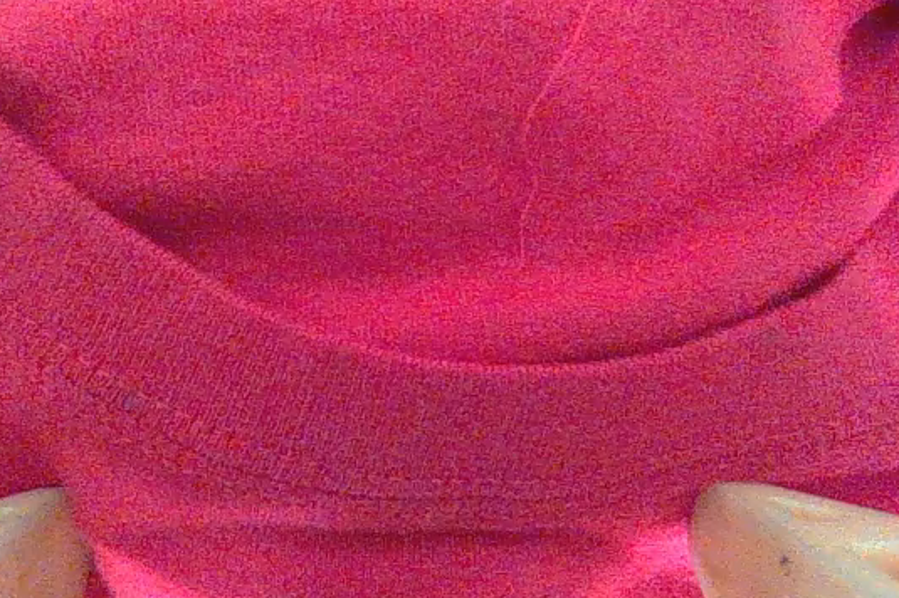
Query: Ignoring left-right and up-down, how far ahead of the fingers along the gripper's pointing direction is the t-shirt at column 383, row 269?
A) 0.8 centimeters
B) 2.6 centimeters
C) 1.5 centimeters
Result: B) 2.6 centimeters
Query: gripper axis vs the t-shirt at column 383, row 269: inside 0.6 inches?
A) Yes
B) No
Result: B) No
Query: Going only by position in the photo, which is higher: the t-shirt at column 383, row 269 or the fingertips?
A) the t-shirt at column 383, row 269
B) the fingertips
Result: A) the t-shirt at column 383, row 269
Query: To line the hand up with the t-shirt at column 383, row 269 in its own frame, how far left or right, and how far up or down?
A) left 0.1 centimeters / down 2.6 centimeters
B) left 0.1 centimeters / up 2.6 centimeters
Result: B) left 0.1 centimeters / up 2.6 centimeters
